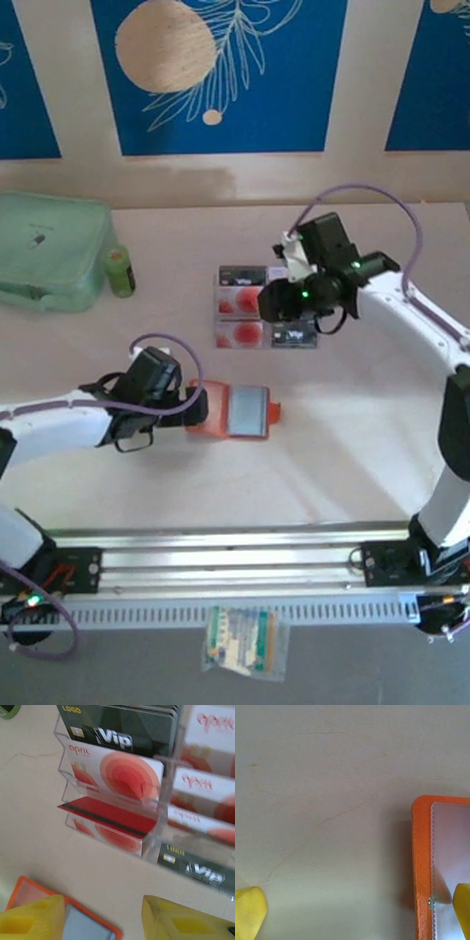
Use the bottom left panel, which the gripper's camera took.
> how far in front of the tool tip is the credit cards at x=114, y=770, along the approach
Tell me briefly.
100 mm forward.
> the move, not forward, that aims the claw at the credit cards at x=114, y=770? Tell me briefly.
Shift it 9 mm right and 41 mm up.
